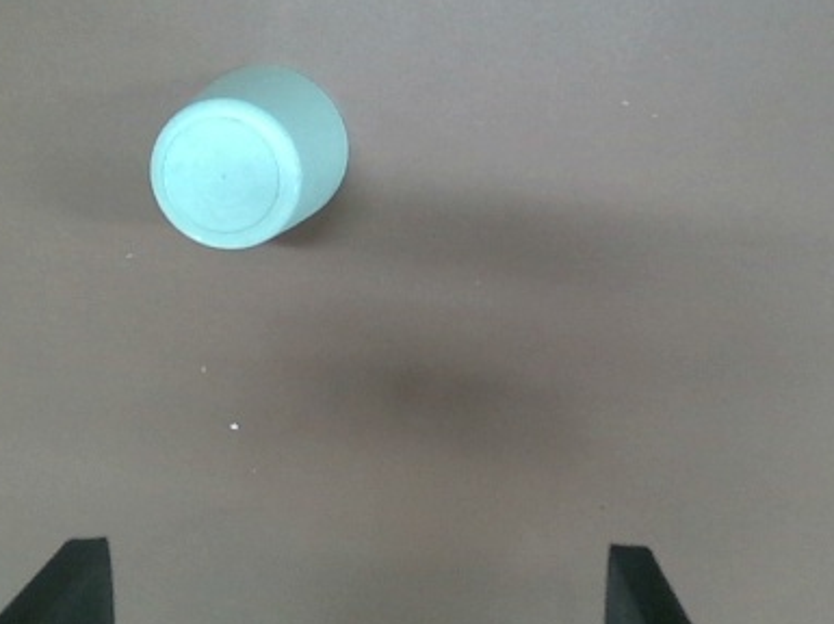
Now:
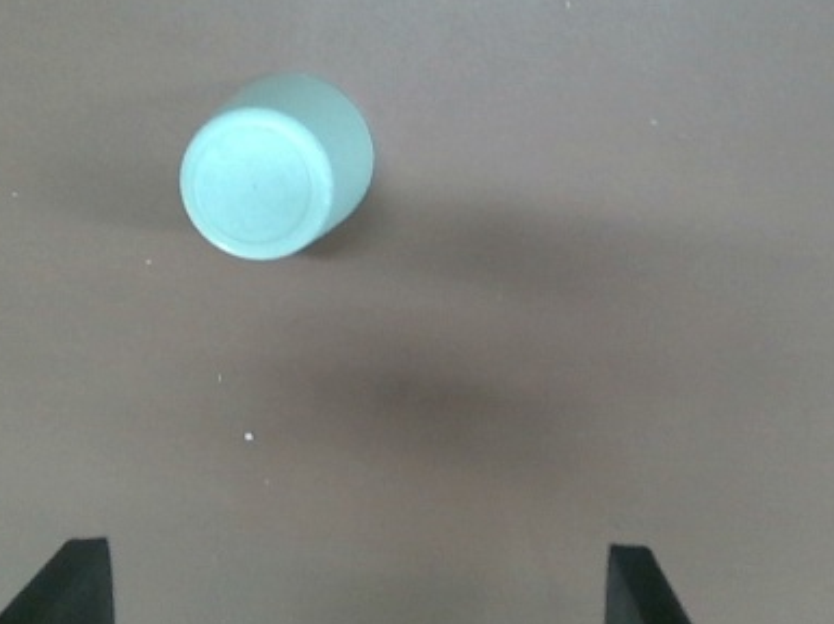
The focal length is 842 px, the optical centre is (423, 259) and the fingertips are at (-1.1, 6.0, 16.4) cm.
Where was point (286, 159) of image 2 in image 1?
[254, 149]
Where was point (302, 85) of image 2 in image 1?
[273, 76]
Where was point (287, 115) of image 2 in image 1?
[254, 106]
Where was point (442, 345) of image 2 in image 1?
[423, 332]
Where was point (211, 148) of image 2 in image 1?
[179, 139]
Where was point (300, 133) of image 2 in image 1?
[267, 123]
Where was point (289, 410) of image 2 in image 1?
[273, 399]
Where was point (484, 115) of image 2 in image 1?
[456, 101]
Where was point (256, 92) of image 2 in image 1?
[227, 83]
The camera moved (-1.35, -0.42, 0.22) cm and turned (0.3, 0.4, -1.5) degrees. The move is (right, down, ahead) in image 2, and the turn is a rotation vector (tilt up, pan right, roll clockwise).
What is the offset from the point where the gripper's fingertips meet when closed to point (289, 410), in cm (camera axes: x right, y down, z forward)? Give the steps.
Same point in image 1: (273, 399)
Lens distortion: small
Without the rotation = (273, 399) rotated by (-0.3, -0.4, 1.5) degrees = (263, 400)
Parallax in x = 263 - 289 = -26 px
Pixels from centre = 263 - 423 = -160 px
Depth = (focal length · move right - pixels from centre · move ahead) / parallax = (842 · (-1.35) - (-160) · 0.22) / (-26) = (-1136.7 - (-35.2)) / (-26) = -1101.5 / (-26) = 42.4 cm
Right of the camera = (x - centre x) · depth / focal length = (289 - 423) · 42.4 / 842 = -6.7 cm
Down from the camera = (y - centre y) · depth / focal length = (410 - 259) · 42.4 / 842 = 7.6 cm
Offset = (right, down, depth) - fingertips = (-6.7, 7.6, 42.4) - (-1.1, 6.0, 16.4) = (-5.6, 1.6, 26.0) cm
Would closing now pinch that exact spot? no
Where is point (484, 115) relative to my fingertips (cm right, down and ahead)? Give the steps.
Same point in image 1: (456, 101)
Lens distortion: small
Without the rotation = (456, 101) rotated by (-0.3, -0.4, 1.5) degrees = (454, 106)
Parallax in x = 454 - 484 = -30 px
Pixels from centre = 454 - 423 = 31 px
Depth = (focal length · move right - pixels from centre · move ahead) / parallax = (842 · (-1.35) - 31 · 0.22) / (-30) = (-1136.7 - 6.82) / (-30) = -1143.52 / (-30) = 38.1 cm
Right of the camera = (x - centre x) · depth / focal length = (484 - 423) · 38.1 / 842 = 2.8 cm
Down from the camera = (y - centre y) · depth / focal length = (115 - 259) · 38.1 / 842 = -6.5 cm
Offset = (right, down, depth) - fingertips = (2.8, -6.5, 38.1) - (-1.1, 6.0, 16.4) = (3.9, -12.5, 21.7) cm
Would closing now pinch that exact spot? no
